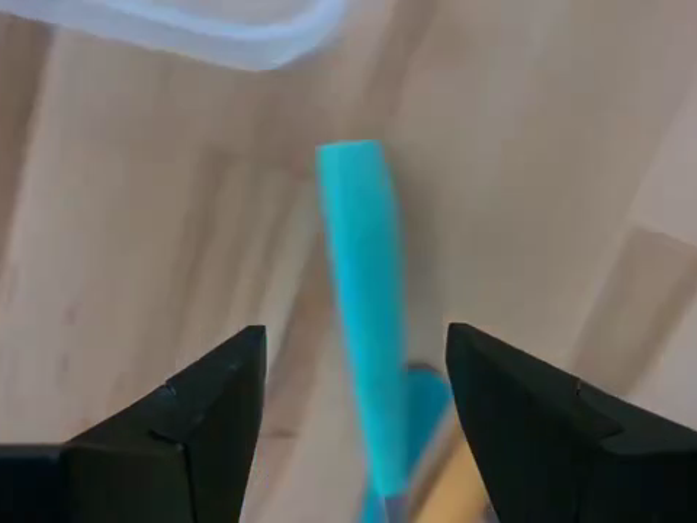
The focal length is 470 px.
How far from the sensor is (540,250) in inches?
6.01

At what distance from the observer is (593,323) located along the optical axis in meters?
0.159

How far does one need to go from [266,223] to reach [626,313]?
4.76 inches

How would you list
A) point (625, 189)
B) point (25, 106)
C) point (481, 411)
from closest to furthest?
point (481, 411), point (25, 106), point (625, 189)

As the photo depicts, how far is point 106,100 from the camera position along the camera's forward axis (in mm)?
131

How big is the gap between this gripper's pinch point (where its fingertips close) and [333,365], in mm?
46

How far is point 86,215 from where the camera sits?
0.448 feet

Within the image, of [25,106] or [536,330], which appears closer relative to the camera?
[25,106]

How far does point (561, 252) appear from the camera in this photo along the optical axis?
0.503 ft

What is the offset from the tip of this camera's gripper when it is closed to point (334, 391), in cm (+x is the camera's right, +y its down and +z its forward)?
(-0.8, 2.3, 4.5)

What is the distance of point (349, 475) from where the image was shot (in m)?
0.161

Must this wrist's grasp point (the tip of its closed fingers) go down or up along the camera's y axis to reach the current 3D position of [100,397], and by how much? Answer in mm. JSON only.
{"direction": "down", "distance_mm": 24}

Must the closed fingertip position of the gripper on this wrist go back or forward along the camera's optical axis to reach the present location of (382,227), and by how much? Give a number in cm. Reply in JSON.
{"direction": "forward", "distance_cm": 2.5}

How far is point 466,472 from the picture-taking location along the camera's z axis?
6.35 inches

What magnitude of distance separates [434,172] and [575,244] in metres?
0.051

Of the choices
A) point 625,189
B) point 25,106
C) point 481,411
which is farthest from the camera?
point 625,189

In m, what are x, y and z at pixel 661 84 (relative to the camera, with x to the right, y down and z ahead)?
(0.094, -0.053, 0.146)

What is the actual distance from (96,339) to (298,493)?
0.085m

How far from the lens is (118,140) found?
5.25 inches

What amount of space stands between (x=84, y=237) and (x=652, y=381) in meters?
0.192

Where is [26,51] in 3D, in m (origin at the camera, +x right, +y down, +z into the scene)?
(-0.091, -0.059, 0.126)

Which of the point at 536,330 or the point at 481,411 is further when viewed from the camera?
the point at 536,330

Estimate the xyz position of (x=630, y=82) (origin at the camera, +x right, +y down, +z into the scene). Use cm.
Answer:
(8.4, -5.4, 14.5)

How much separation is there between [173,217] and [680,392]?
7.04 inches

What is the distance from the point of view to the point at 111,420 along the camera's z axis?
61mm

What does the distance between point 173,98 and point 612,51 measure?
129 millimetres
